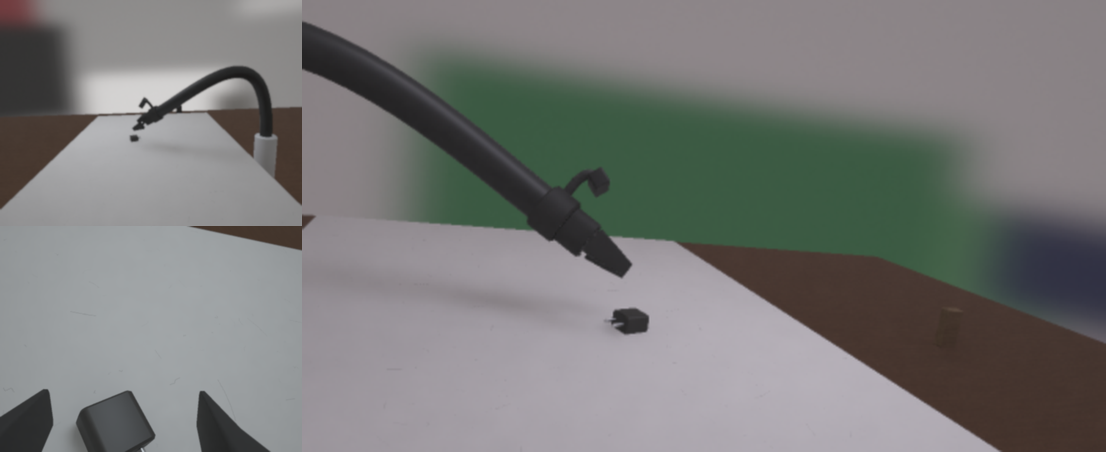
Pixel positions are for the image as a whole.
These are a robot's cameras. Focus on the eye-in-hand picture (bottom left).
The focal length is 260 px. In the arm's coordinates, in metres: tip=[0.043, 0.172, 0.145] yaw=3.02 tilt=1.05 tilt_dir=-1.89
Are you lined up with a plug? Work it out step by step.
Plug: at (115, 425)
Going straight down, the gripper lands at: (100, 442)
Offset right in the image ≈ 0.007 m
Offset up in the image ≈ 0.011 m
Image right, in the arm's axes = (cos(yaw), sin(yaw)) = (cos(3.02), sin(3.02)) = (-0.993, 0.121)
Image up, in the arm's axes = (-sin(yaw), cos(yaw)) = (-0.121, -0.993)
Move = offset right × image right + offset up × image up = 0.007 × (-0.993, 0.121) + 0.011 × (-0.121, -0.993) = (-0.008, -0.010) m
Target = tip + move = (0.043, 0.172) + (-0.008, -0.010) = (0.035, 0.162) m
Length of the move = √((-0.008)² + (-0.010)²) = 0.013 m
Lined up (within 0.02 m)? 0.013 < 0.02, so yes
